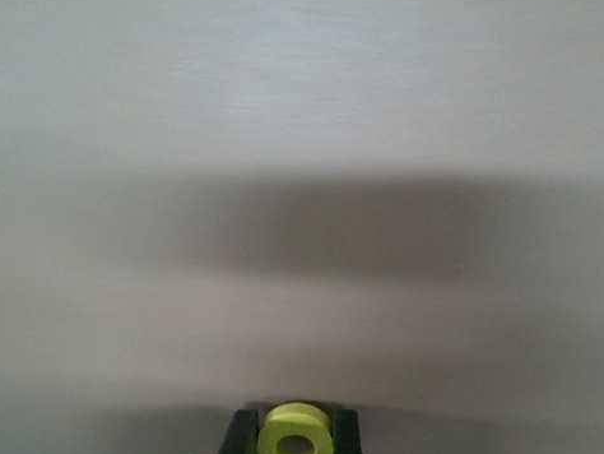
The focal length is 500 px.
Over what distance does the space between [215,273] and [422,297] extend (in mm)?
63

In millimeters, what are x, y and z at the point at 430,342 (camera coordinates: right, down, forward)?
(39, 35, 147)

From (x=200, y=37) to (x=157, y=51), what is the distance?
0.042ft

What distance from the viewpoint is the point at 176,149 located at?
0.477ft

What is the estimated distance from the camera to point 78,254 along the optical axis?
0.505 feet

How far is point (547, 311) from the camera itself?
0.142 m

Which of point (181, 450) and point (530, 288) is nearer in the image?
point (530, 288)

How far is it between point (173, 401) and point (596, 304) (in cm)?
13.5

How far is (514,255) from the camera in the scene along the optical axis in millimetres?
140

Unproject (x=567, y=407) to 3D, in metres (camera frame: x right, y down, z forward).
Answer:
(0.083, 0.056, 0.146)

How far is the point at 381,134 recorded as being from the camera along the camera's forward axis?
0.139 meters

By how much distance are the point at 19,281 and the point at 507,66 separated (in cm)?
15.8

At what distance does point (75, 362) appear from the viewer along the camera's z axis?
161mm

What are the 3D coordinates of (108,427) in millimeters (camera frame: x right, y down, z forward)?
(-64, 67, 164)

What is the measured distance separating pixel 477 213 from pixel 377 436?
0.077m

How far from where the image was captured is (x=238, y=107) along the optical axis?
14.1cm

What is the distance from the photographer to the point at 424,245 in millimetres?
143

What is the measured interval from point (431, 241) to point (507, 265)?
24 millimetres

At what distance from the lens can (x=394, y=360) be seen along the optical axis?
15.0cm

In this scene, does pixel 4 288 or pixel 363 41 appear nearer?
pixel 363 41
